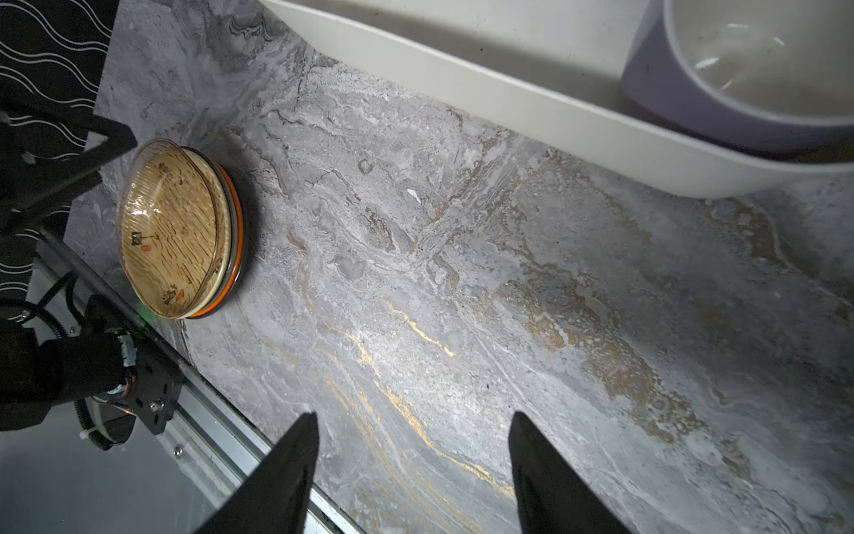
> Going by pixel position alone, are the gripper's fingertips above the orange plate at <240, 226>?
No.
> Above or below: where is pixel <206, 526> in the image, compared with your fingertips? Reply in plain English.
Pixel <206, 526> appears below the fingertips in the image.
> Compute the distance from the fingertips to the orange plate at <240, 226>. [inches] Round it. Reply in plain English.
The separation between the fingertips and the orange plate at <240, 226> measures 10 inches.
